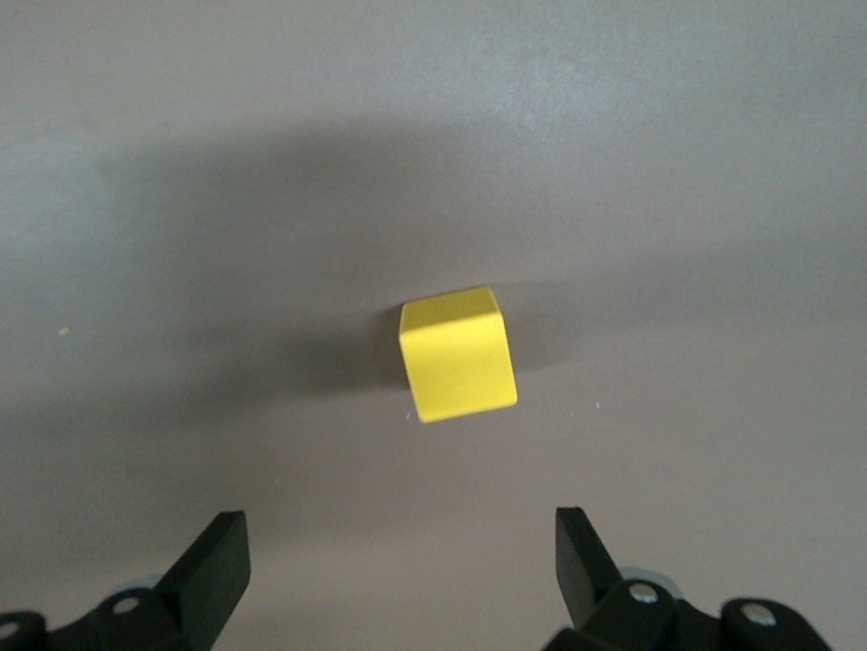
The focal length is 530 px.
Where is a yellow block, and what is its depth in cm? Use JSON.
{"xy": [453, 332], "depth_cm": 24.9}
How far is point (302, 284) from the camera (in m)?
0.287
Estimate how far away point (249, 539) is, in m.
0.345
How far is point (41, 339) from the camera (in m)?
0.296
